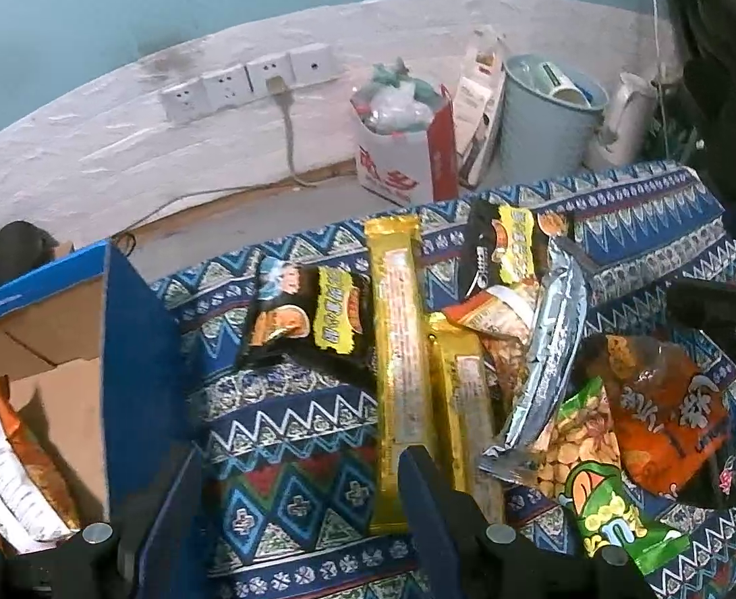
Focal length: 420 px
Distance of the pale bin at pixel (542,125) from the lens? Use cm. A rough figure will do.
About 74cm.

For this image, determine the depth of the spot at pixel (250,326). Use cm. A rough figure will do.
Depth: 24cm.

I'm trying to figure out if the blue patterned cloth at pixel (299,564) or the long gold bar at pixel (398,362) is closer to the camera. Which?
The nearer one is the blue patterned cloth.

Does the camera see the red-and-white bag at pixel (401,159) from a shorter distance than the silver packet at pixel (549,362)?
No.

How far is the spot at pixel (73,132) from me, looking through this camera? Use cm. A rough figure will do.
Somewhere near 61cm.

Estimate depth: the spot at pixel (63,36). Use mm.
I'd estimate 460mm.

